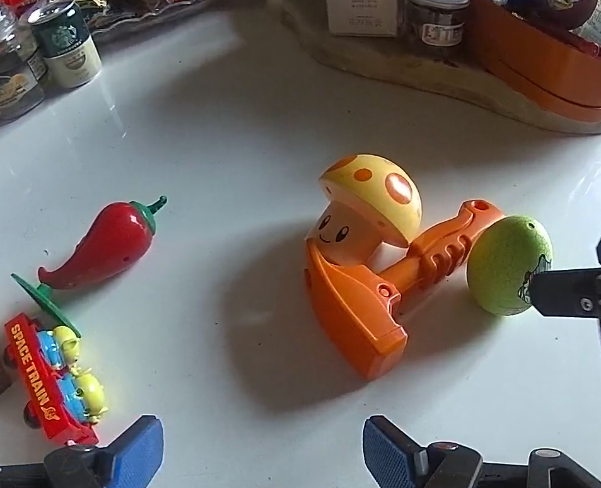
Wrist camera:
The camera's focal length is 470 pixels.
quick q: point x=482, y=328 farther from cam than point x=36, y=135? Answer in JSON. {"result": false}
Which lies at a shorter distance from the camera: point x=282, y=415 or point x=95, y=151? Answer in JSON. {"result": "point x=282, y=415"}
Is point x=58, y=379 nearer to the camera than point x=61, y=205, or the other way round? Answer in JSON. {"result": "point x=58, y=379"}
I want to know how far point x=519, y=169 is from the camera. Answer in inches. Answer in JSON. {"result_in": 13.7}
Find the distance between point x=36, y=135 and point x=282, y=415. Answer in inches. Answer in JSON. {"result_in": 14.8}
